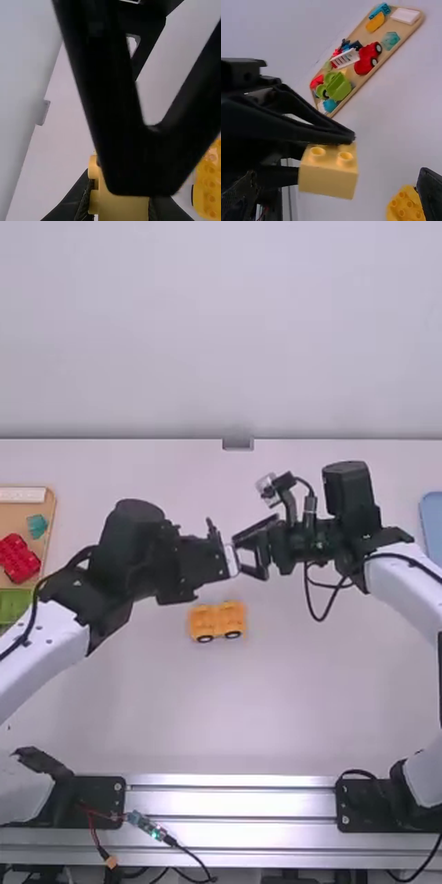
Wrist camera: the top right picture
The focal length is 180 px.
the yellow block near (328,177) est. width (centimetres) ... 3.2
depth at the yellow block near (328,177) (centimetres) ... 9.8
